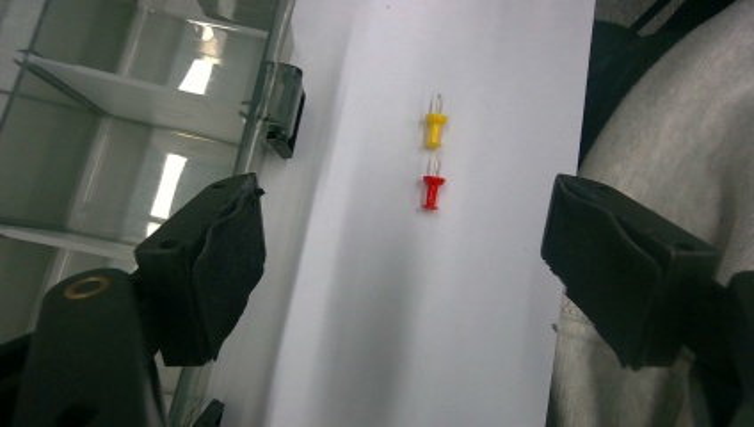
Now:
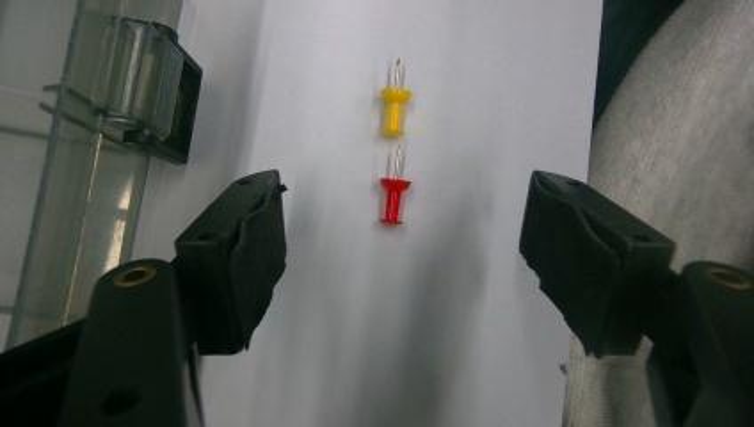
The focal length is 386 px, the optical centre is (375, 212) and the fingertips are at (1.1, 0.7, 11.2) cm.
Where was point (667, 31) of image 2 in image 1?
[645, 81]
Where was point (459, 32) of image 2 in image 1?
[483, 77]
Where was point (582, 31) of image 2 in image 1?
[571, 79]
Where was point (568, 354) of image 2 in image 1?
[559, 312]
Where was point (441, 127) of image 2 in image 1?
[468, 142]
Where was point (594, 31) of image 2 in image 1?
[581, 80]
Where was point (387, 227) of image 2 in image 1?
[427, 211]
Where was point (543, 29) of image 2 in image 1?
[543, 77]
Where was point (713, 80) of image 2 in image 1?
[678, 120]
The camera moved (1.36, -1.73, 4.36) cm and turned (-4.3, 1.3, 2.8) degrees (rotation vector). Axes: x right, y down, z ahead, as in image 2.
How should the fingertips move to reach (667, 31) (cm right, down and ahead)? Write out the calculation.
Same point in image 1: (645, 81)
Lens distortion: small
With the camera's turn undone = (645, 81) rotated by (4.3, -1.3, -2.8) degrees = (633, 37)
Parallax in x = 633 - 667 = -34 px
Pixels from centre = 633 - 375 = 258 px
Depth = (focal length · move right - pixels from centre · move ahead) / parallax = (386 · 1.36 - 258 · 4.36) / (-34) = (524.96 - 1124.88) / (-34) = -599.92 / (-34) = 17.6 cm
Right of the camera ≈ 13.5 cm
Down from the camera ≈ -8.3 cm
Offset = (right, down, depth) - fingertips = (13.5, -8.3, 17.6) - (1.1, 0.7, 11.2) = (12.4, -9.0, 6.4) cm
Is that point where the fingertips would close? no
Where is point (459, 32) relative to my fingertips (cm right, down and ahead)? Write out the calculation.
Same point in image 1: (483, 77)
Lens distortion: small
With the camera's turn undone = (483, 77) rotated by (4.3, -1.3, -2.8) degrees = (469, 39)
Parallax in x = 469 - 459 = 10 px
Pixels from centre = 469 - 375 = 94 px
Depth = (focal length · move right - pixels from centre · move ahead) / parallax = (386 · 1.36 - 94 · 4.36) / 10 = (524.96 - 409.84) / 10 = 115.12 / 10 = 11.5 cm
Right of the camera = (x - centre x) · depth / focal length = (459 - 375) · 11.5 / 386 = 2.5 cm
Down from the camera = (y - centre y) · depth / focal length = (32 - 212) · 11.5 / 386 = -5.4 cm
Offset = (right, down, depth) - fingertips = (2.5, -5.4, 11.5) - (1.1, 0.7, 11.2) = (1.4, -6.1, 0.3) cm
Is that point where the fingertips would close? no
